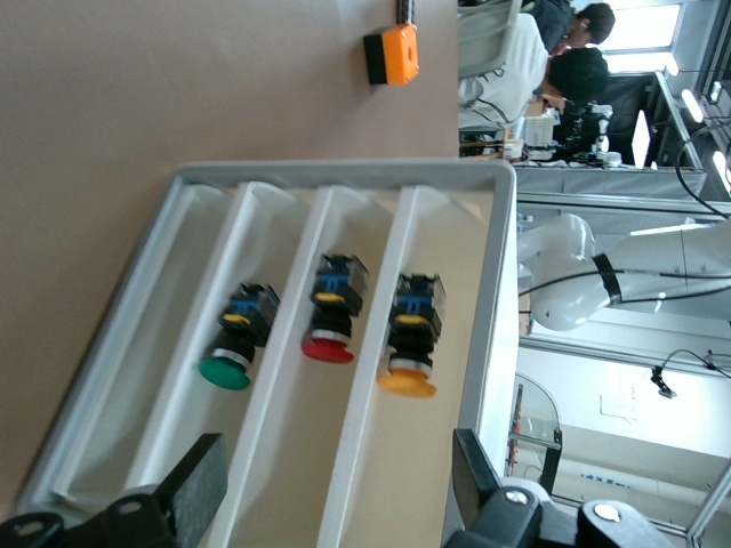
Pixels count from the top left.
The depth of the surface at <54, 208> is 0.296 m.
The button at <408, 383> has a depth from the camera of 0.271 m.
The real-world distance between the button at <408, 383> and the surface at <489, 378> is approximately 0.054 m.
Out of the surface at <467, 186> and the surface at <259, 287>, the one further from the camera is the surface at <259, 287>.
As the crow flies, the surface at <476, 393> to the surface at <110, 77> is 0.334 m.
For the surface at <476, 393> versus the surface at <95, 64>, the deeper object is the surface at <95, 64>.
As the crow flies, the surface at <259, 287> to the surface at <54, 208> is 0.147 m.
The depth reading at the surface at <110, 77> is 0.321 m.
